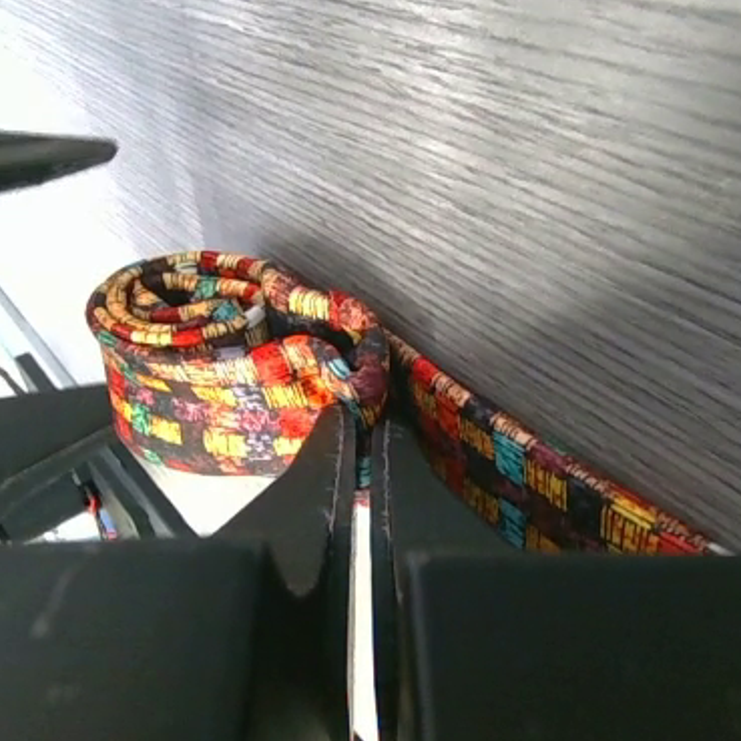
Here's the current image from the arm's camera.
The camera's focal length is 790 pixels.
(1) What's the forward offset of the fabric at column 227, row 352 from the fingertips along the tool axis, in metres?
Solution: It's 0.009 m.
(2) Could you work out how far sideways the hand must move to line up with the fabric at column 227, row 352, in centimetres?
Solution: Approximately 2.6 cm left.
